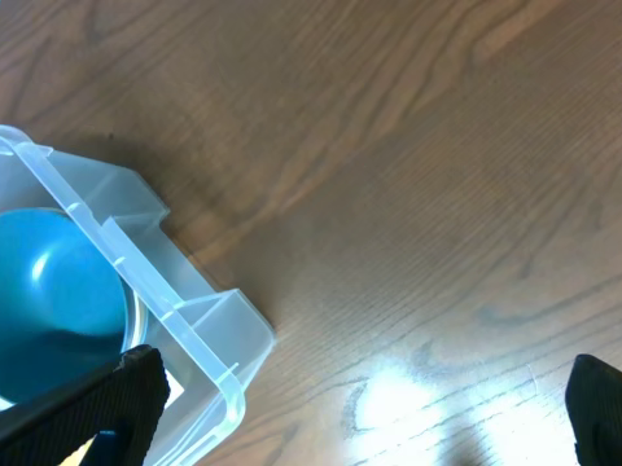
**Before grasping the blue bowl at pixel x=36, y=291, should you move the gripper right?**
no

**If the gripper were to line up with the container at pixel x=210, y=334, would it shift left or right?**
left

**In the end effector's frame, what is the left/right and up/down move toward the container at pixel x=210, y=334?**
11.4cm to the left; 13.1cm down

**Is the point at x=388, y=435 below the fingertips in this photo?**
yes

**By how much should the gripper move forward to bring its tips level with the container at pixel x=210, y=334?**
18.2cm

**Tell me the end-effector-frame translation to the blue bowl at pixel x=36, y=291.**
31.7cm to the left; 15.1cm down; 27.0cm forward

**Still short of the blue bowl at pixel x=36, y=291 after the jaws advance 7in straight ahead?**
yes

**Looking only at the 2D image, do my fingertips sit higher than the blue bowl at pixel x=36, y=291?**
no

